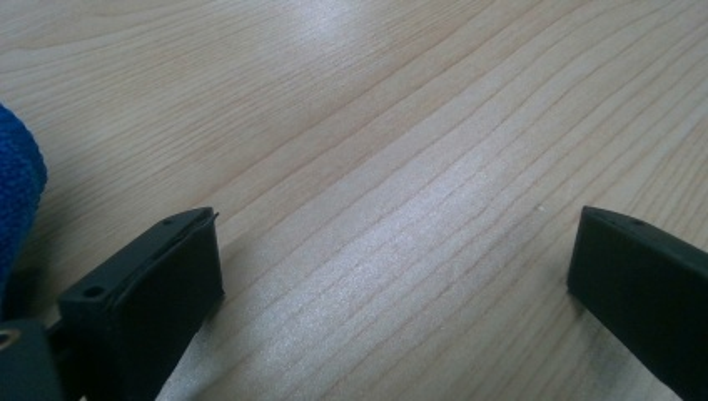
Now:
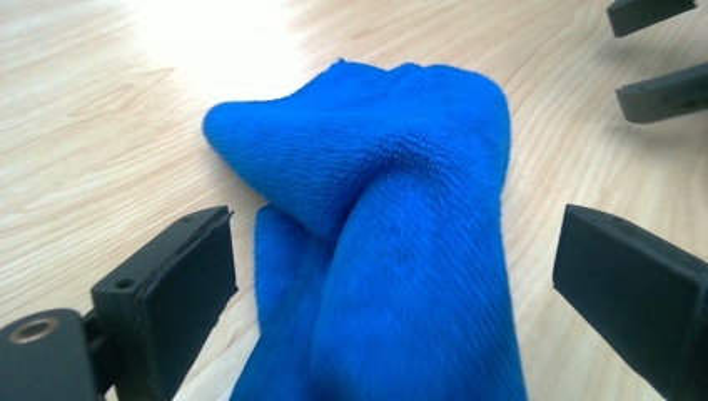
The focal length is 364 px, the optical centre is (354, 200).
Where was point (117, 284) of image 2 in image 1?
on the gripper
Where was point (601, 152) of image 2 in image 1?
out of view
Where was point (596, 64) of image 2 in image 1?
out of view
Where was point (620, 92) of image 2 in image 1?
out of view
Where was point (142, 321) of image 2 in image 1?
on the gripper
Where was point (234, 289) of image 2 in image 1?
on the gripper
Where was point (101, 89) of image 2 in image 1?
out of view
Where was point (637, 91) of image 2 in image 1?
out of view
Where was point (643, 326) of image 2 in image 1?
on the gripper
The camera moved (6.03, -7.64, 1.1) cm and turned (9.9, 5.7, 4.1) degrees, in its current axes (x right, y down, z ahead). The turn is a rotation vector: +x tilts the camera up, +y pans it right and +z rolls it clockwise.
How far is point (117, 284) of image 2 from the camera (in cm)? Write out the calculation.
Same point in image 1: it moves with the camera, so can't triangulate
Depth by eye: about 6.0 cm
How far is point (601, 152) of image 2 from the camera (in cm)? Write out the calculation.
Same point in image 1: out of view, so can't triangulate
Depth by eye: about 19.4 cm
